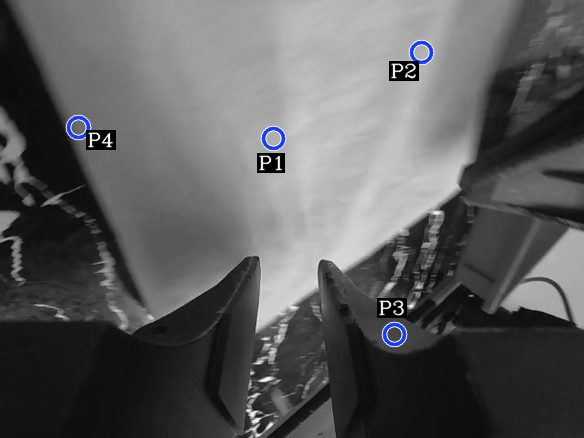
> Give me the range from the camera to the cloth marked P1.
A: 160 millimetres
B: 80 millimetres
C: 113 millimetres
A
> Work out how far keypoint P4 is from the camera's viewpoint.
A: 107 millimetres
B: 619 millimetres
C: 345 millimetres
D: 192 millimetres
A
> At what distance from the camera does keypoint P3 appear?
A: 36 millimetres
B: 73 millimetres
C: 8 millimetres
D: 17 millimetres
B
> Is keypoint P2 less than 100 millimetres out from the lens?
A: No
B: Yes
A
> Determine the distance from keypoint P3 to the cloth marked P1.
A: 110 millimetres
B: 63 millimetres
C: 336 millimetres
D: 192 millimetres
A
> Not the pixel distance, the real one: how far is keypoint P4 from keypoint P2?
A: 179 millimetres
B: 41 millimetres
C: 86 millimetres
A
